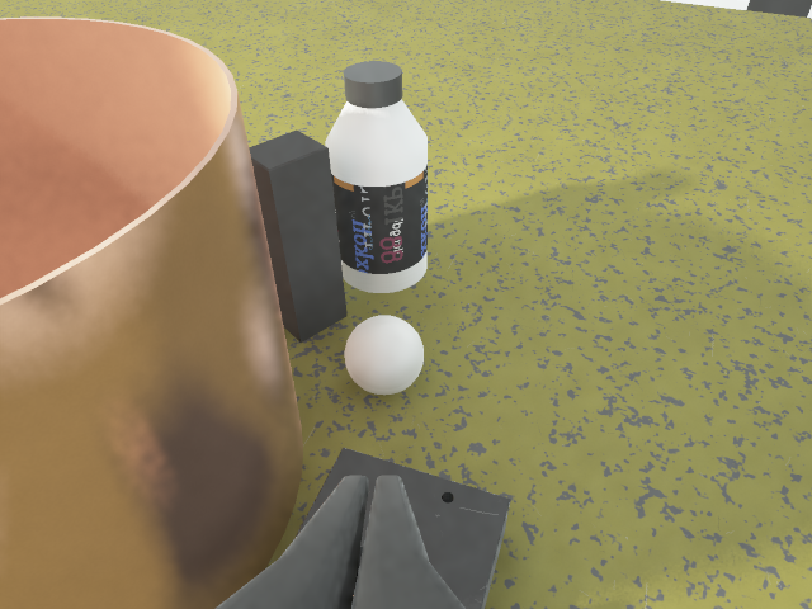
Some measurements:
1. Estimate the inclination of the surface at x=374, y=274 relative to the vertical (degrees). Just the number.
1
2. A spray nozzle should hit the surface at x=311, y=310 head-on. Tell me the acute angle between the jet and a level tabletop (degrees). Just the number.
0
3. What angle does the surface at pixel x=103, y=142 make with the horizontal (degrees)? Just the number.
89
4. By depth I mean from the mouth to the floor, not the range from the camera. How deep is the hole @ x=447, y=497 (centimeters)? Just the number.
0.6
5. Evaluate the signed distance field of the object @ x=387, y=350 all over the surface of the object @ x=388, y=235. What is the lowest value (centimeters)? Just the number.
5.1
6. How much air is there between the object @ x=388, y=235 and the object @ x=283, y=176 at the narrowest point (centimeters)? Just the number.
1.9
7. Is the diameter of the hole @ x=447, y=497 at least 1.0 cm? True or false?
false
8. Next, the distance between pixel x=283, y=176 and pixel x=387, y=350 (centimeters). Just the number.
9.3
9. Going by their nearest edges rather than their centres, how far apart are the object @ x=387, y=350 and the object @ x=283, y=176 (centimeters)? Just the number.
3.3
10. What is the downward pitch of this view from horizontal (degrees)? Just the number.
41
